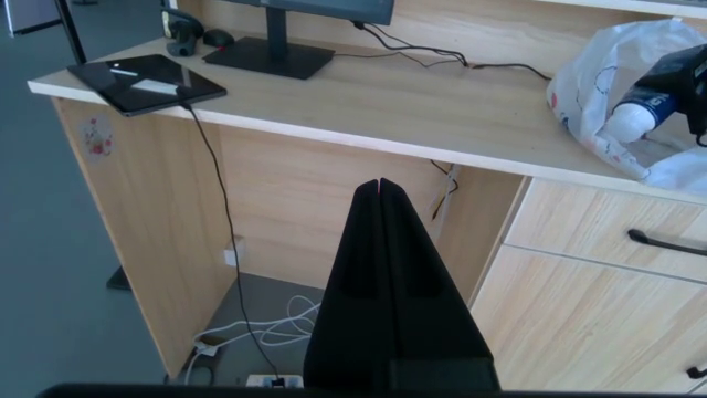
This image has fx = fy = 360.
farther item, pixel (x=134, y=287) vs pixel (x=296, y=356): Pixel (x=296, y=356).
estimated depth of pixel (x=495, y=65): 88 centimetres.
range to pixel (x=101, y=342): 128 centimetres.
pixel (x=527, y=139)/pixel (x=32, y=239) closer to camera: Pixel (x=527, y=139).
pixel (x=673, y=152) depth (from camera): 50 centimetres.
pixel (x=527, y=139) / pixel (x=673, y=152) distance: 19 centimetres.
